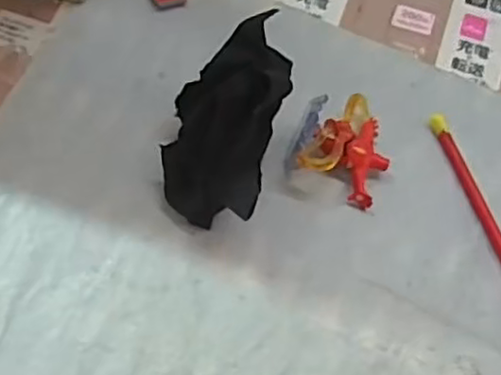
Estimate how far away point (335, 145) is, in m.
0.314
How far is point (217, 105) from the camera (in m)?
0.287
